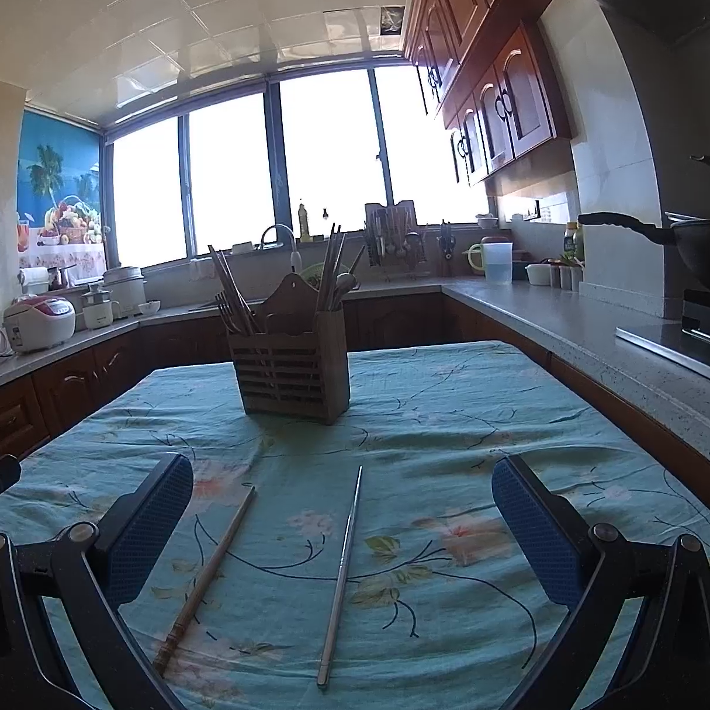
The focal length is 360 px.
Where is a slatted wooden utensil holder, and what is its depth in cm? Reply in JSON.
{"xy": [285, 373], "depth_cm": 45.0}
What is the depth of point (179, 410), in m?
0.523
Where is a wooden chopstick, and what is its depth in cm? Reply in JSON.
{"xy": [204, 579], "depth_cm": 20.3}
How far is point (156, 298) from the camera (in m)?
2.095
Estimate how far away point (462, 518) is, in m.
0.242
